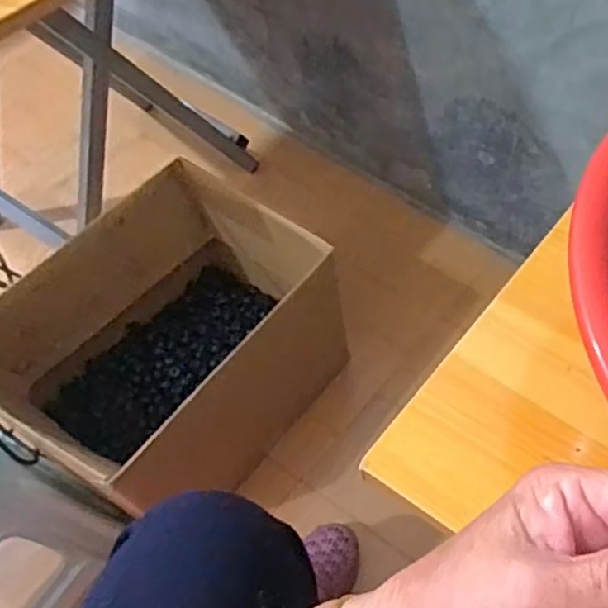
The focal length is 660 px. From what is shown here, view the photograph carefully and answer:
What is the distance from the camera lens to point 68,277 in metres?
0.87

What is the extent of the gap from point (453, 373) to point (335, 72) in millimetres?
865

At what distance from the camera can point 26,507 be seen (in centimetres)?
68.0

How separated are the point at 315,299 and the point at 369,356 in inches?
8.36

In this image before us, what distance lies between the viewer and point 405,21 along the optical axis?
3.140 feet

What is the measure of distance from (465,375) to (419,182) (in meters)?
0.80

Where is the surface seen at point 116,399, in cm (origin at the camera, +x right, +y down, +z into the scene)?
(-23.5, 13.3, 93.0)

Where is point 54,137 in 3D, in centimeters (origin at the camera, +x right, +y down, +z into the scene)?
(-44.8, -30.2, 143.9)

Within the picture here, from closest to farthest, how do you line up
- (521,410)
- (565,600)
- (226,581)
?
1. (565,600)
2. (521,410)
3. (226,581)

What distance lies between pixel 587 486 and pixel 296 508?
710 millimetres

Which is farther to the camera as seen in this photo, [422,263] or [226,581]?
[422,263]

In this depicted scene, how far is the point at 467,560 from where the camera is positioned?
0.621 ft

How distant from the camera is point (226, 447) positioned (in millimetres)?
807

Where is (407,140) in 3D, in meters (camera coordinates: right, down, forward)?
(0.180, -0.263, 1.107)

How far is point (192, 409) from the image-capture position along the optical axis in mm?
721

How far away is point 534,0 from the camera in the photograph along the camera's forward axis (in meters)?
0.77

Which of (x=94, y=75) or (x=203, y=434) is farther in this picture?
(x=94, y=75)

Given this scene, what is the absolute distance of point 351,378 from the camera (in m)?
0.98

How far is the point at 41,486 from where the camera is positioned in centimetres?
68.9

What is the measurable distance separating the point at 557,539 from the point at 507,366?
205 mm

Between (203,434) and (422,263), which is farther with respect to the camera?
(422,263)

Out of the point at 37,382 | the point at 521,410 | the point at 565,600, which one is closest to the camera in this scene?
the point at 565,600

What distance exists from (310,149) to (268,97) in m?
0.11
